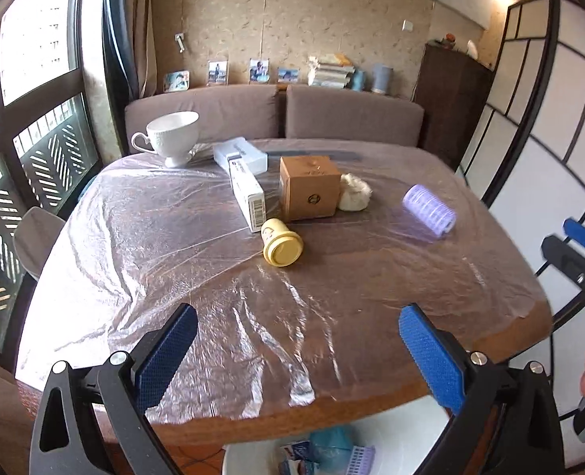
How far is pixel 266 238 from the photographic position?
0.726 feet

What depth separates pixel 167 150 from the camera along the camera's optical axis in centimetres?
31.5

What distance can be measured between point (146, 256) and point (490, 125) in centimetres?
173.2

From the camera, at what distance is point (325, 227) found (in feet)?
0.892

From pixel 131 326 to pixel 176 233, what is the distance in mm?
115

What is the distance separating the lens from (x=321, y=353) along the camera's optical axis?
173mm

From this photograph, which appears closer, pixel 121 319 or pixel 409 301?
pixel 121 319

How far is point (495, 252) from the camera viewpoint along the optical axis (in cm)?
26.6

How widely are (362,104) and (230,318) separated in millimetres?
1495

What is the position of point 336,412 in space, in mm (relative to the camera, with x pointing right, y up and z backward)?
(31, -125, -141)

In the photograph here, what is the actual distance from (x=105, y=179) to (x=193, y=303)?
0.310 metres

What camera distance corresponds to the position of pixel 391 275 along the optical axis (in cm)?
23.0

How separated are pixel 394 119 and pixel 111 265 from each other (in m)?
1.659

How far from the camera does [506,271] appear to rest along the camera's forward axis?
0.792 feet

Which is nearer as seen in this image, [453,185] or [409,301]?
[409,301]

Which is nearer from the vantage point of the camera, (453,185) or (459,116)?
(453,185)

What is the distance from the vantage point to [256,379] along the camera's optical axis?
156 millimetres

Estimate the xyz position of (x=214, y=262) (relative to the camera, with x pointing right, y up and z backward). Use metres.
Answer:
(-0.074, -0.024, -0.226)

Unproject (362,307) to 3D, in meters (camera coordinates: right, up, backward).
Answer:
(0.062, -0.061, -0.204)

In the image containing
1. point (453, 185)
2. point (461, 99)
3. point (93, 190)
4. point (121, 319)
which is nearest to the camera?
point (121, 319)

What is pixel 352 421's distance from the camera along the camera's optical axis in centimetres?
13.6

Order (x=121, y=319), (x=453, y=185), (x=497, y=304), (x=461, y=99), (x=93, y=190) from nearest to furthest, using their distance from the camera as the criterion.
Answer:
(x=121, y=319) < (x=497, y=304) < (x=93, y=190) < (x=453, y=185) < (x=461, y=99)

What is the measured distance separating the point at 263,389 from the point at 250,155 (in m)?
0.287
